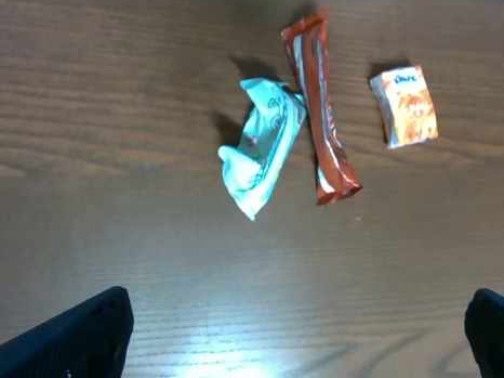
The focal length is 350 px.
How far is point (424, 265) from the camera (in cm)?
38.0
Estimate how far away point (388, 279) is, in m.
0.368
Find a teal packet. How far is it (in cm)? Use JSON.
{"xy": [254, 160], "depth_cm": 28.7}
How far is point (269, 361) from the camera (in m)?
0.333
